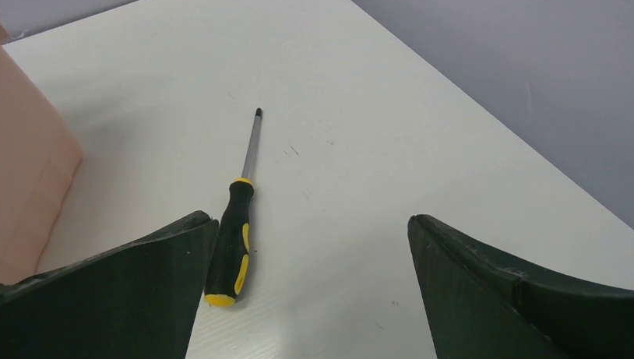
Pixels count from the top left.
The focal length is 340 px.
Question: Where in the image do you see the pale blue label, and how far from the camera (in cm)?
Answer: This photo doesn't show any pale blue label.

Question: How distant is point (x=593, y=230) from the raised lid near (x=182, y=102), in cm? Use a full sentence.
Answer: No raised lid in view, so I can't say.

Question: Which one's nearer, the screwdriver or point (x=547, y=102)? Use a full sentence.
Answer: Out of the screwdriver and point (x=547, y=102), closest to the camera is the screwdriver.

